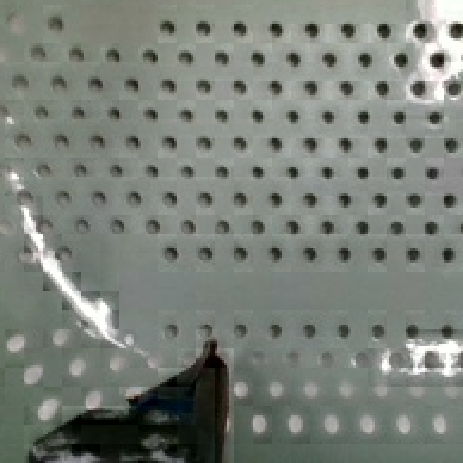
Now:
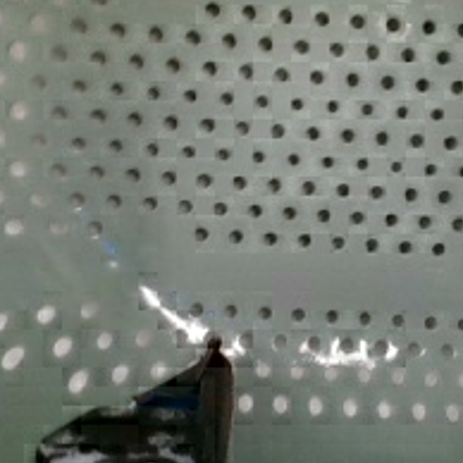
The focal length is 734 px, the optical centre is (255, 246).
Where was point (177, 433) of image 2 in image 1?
on the gripper
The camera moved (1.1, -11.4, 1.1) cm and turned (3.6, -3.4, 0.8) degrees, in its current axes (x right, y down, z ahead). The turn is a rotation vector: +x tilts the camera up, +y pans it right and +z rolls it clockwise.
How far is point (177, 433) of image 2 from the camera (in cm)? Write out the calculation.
In image 1: it moves with the camera, so can't triangulate
Depth: about 11.5 cm
